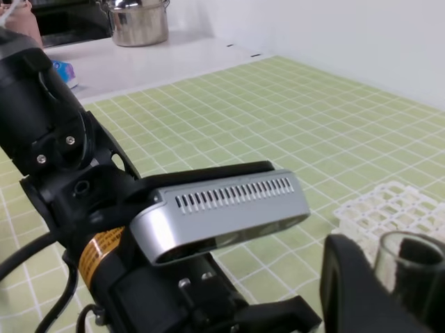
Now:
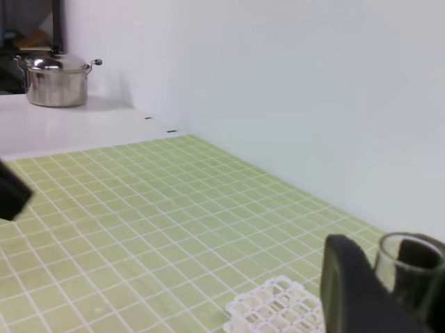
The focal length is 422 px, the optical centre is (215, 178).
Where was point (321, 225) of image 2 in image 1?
[432, 132]
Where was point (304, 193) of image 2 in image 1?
[410, 101]
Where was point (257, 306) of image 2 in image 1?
[368, 212]
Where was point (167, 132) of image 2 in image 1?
[251, 56]
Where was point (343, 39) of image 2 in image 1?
out of view
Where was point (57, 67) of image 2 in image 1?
[137, 4]
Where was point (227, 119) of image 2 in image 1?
[315, 32]
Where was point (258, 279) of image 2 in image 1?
[364, 190]
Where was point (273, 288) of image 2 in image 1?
[384, 194]
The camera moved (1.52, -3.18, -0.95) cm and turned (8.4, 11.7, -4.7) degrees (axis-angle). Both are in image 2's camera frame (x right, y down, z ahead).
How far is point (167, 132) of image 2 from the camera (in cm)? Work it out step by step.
Same point in image 1: (251, 56)
Lens distortion: small
With the camera's turn undone = (251, 56) rotated by (-8.4, -11.7, 4.7) degrees = (172, 121)
Disparity in y = 121 - 132 = -11 px
Pixels from centre = 121 - 178 = -57 px
Depth = (focal length · move down - pixels from centre · move ahead) / disparity = (422 · (-3.18) - (-57) · (-0.95)) / (-11) = (-1341.96 - 54.15) / (-11) = -1396.11 / (-11) = 126.9 cm
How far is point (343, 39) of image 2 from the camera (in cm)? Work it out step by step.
Same point in image 1: out of view, so can't triangulate
Estimated depth ≈ 83.5 cm
